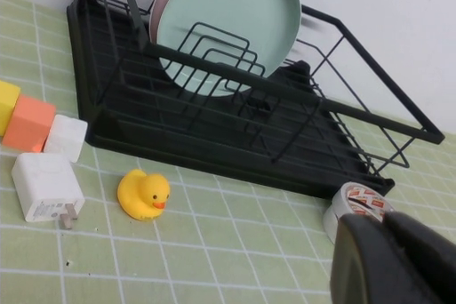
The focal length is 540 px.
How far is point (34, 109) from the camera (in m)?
0.496
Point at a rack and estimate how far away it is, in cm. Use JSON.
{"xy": [275, 132], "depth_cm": 74.6}
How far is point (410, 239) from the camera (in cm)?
9.7
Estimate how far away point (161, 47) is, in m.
0.504
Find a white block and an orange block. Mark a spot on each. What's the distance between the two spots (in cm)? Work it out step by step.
White block: at (68, 132), depth: about 50.5 cm
Orange block: at (26, 134), depth: about 49.1 cm
Offset across the image: about 3.5 cm
Depth offset = 50.5 - 49.1 = 1.4 cm
Distance = sqrt(offset across the image^2 + depth offset^2) = sqrt(3.5^2 + 1.4^2) = 3.8 cm
